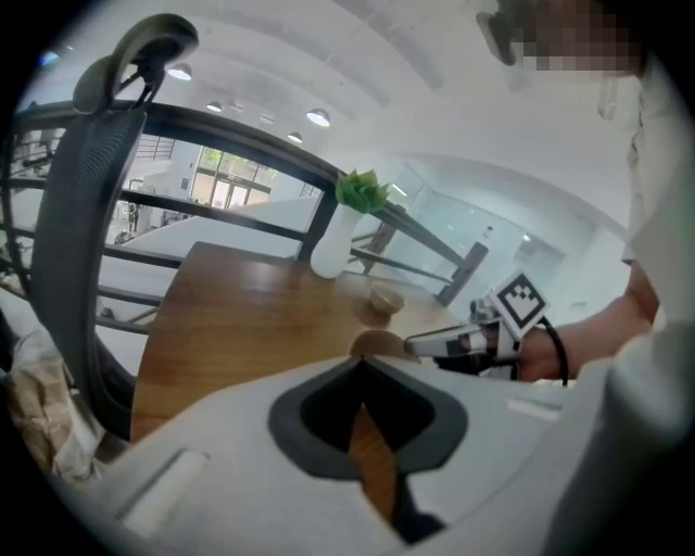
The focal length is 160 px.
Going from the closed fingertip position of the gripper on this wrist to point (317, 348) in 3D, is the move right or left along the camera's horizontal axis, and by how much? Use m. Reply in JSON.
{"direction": "left", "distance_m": 0.073}

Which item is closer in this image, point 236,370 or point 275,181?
point 236,370

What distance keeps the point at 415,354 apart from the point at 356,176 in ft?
1.242

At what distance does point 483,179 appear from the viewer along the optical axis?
2.868 m

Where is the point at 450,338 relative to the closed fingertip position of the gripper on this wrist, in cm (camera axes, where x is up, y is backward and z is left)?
(-2.8, -7.0, -10.9)

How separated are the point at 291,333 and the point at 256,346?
2.46 inches

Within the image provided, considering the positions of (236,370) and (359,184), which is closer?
(236,370)

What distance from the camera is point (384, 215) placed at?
2.014ft

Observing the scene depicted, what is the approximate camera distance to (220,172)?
15.475 feet

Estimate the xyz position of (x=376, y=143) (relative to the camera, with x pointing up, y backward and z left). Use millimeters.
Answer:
(2738, -2924, -421)

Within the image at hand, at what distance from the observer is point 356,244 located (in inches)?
97.84

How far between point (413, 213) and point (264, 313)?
14.878 ft

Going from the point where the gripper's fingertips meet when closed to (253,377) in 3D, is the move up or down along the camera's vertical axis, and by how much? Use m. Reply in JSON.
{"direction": "down", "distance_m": 0.079}

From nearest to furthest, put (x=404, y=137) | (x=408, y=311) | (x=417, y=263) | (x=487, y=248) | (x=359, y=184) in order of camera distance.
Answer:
1. (x=359, y=184)
2. (x=408, y=311)
3. (x=487, y=248)
4. (x=404, y=137)
5. (x=417, y=263)

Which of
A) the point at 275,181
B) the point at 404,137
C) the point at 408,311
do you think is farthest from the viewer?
the point at 275,181

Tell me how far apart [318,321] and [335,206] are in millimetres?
370

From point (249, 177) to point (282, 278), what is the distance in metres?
7.633

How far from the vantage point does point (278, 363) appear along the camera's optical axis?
0.200 metres

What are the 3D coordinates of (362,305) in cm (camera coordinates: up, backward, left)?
(-8.9, -44.0, -1.6)

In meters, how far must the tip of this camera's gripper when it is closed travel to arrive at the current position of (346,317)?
0.261

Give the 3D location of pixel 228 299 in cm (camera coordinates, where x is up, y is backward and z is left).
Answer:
(-4.6, -24.0, 22.2)

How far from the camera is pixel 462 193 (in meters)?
3.297

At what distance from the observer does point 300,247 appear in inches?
21.17

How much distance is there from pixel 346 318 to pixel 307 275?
0.541 feet

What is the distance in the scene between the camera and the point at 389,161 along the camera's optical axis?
9.772ft

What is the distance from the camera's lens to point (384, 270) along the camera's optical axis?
12.587 ft

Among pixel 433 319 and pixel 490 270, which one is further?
pixel 490 270
